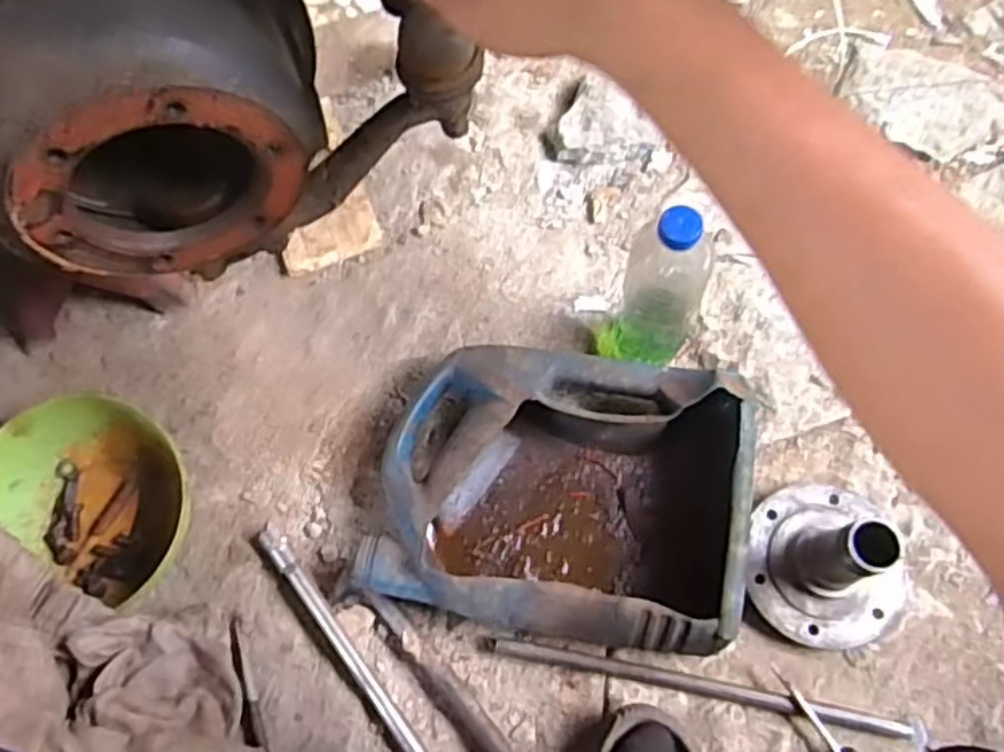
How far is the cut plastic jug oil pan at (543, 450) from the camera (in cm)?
70.2
